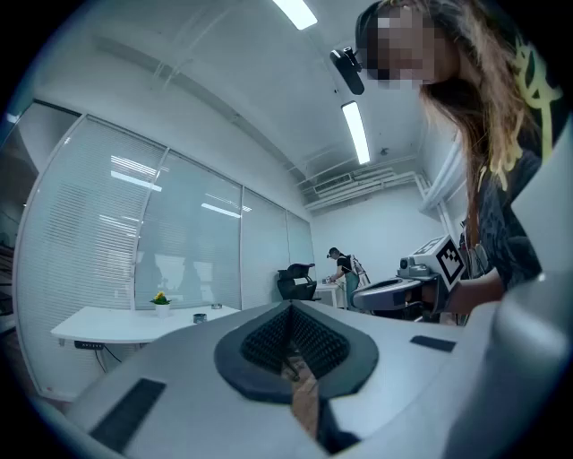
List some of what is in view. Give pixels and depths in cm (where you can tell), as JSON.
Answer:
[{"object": "small cylinder", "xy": [199, 318], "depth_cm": 66.2}, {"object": "person", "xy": [345, 268]}]

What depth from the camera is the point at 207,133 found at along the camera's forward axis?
1.512 meters

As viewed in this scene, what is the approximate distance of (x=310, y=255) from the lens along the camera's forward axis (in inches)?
128.85

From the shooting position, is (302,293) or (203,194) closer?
(302,293)

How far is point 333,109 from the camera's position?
5.907ft

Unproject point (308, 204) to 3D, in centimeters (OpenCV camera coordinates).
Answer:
(54.5, -71.2, 368.1)

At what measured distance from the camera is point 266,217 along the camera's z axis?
7.366 ft

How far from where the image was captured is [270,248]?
2.148m

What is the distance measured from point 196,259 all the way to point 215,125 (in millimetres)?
2000

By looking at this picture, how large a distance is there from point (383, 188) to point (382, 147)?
1.101 meters

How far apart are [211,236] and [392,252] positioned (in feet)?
11.509

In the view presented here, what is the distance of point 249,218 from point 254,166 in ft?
3.499

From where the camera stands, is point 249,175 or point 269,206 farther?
point 269,206

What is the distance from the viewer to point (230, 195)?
5.620 feet

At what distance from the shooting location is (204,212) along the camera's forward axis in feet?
4.436

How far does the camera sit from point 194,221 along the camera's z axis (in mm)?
1236

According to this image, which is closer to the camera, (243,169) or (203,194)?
(203,194)

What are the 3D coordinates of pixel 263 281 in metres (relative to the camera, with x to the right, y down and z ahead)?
(-0.359, 0.737, 1.842)
